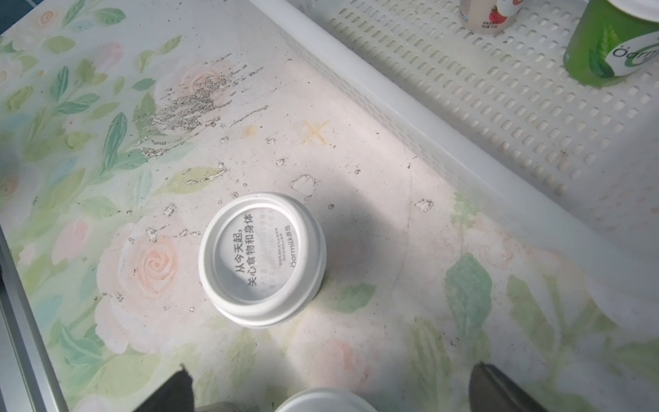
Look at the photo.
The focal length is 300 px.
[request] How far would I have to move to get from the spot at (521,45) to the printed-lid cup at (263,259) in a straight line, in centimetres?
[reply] Estimated: 27.1cm.
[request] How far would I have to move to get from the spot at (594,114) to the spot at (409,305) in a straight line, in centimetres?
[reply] Estimated: 19.7cm.
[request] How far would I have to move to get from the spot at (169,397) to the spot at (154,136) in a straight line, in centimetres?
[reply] Estimated: 28.2cm.
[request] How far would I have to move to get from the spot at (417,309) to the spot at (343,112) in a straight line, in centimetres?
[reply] Estimated: 16.7cm.
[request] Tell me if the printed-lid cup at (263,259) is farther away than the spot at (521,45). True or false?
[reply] False.
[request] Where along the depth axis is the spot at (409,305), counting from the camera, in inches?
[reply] The spot at (409,305) sits about 8.2in away.
